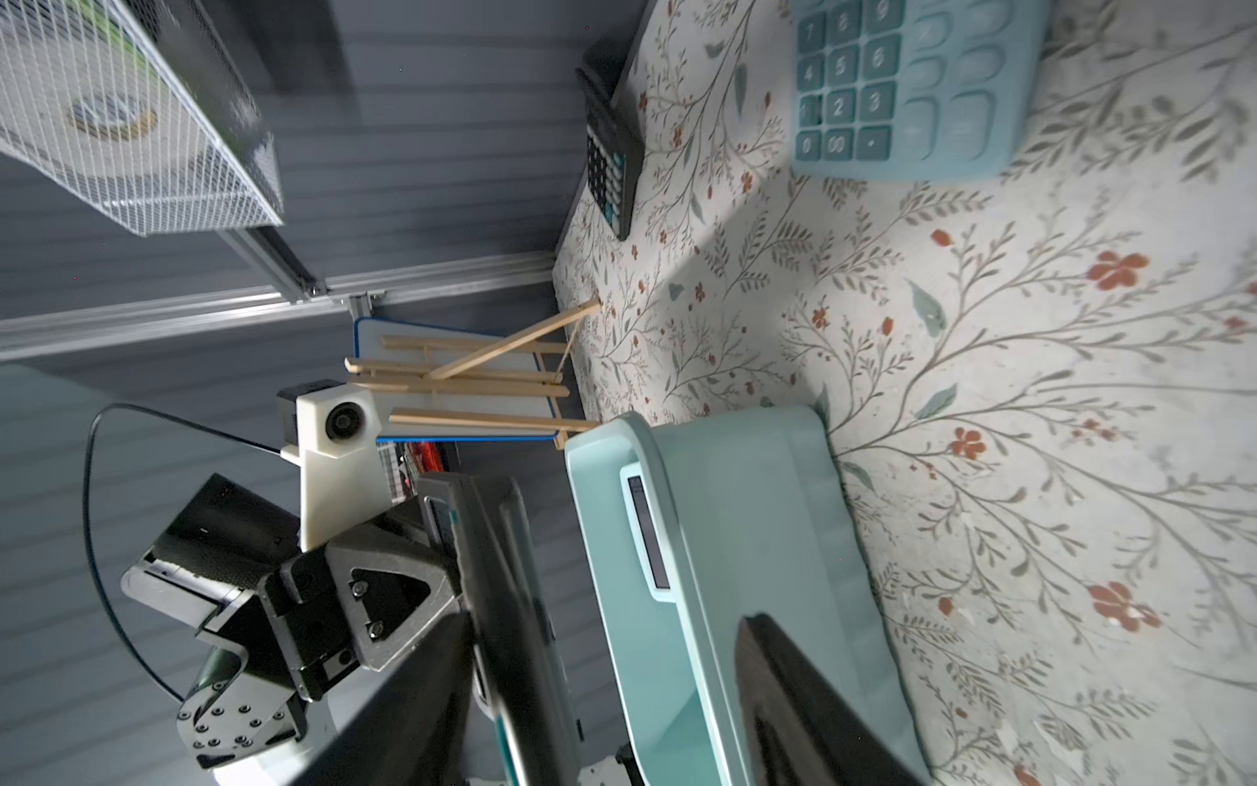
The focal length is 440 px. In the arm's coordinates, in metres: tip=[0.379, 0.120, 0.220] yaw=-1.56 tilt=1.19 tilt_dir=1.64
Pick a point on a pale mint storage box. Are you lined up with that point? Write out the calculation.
Pale mint storage box: pixel (748, 519)
Spot straight below the gripper: (612, 637)
Offset right in the image: about -0.093 m, after correcting for the viewing angle (in raw pixels, the point is right of the landing spot)
Offset up in the image: about -0.101 m, after correcting for the viewing angle (in raw pixels, the point is above the landing spot)
Image right, in the arm's axes = (cos(yaw), sin(yaw)) = (cos(-1.56), sin(-1.56)) = (0.011, -1.000)
Image up, in the arm's axes = (-sin(yaw), cos(yaw)) = (1.000, 0.011)
Move = offset right * image right + offset up * image up = -0.093 * (0.011, -1.000) + (-0.101) * (1.000, 0.011) = (-0.102, 0.092) m
Target = tip + move = (0.379, 0.120) + (-0.102, 0.092) = (0.277, 0.212) m
Length of the move = sqrt((-0.102)^2 + 0.092^2) = 0.137 m
Lined up (within 0.02 m)? 0.137 >= 0.02, so no
